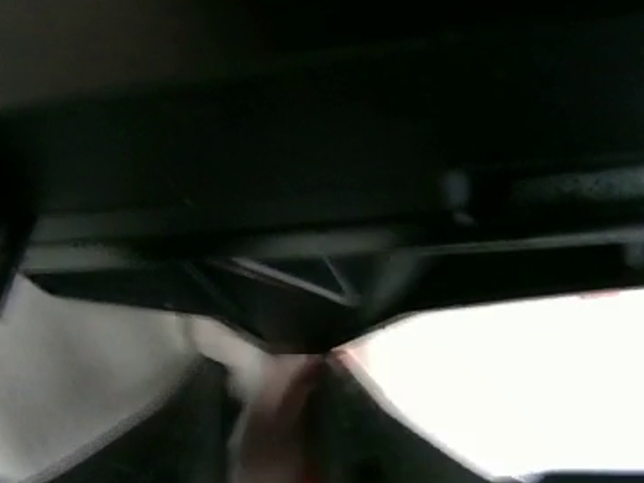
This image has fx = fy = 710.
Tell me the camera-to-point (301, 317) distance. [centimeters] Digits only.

11.1

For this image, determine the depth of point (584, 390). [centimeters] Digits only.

21.5

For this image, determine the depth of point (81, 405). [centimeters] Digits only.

13.6

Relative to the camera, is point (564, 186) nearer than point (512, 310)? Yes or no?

Yes.

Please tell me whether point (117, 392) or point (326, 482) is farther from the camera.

point (117, 392)

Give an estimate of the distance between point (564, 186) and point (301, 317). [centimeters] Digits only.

6.9

